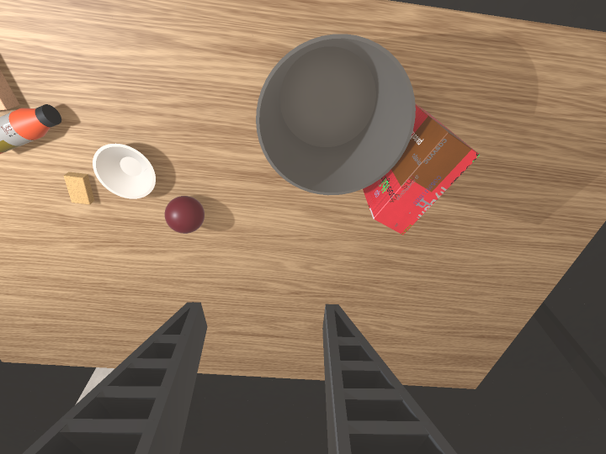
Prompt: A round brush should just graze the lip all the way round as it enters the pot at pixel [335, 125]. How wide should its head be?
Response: 18.2 centimetres.

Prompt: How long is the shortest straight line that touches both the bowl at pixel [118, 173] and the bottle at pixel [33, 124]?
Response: 6.0 centimetres.

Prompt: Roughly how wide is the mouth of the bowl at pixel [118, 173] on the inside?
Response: 8.9 centimetres.

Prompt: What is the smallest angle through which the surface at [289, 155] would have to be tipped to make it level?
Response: 82 deg.

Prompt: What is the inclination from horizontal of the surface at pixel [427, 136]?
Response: 90 deg.

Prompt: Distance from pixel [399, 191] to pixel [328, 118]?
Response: 18.3 centimetres.

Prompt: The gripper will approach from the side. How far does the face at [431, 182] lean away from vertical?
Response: 90 deg.

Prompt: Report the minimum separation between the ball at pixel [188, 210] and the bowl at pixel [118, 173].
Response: 3.3 centimetres.

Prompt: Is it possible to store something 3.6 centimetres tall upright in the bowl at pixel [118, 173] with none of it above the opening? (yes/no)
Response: No.

